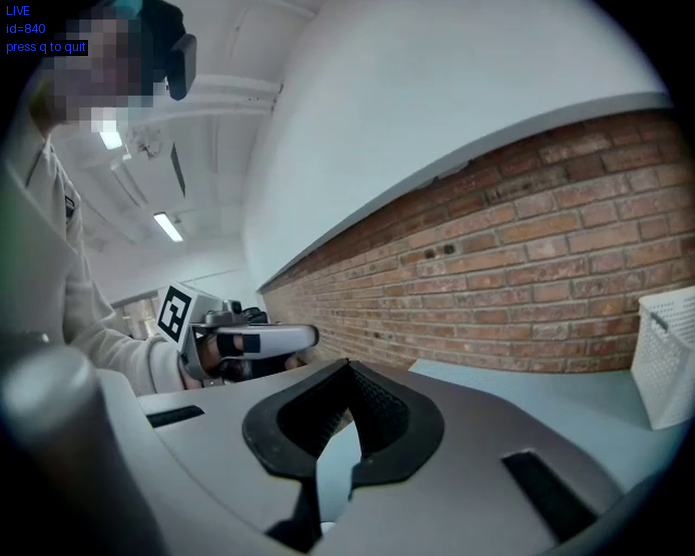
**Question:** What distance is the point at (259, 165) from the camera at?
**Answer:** 139.8 cm.

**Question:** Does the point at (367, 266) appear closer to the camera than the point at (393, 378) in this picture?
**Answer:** No.

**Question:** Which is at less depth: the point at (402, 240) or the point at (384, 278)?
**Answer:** The point at (402, 240).

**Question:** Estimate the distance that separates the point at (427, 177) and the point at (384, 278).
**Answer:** 43.9 cm.

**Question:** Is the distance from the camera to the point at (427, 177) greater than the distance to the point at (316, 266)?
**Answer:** No.

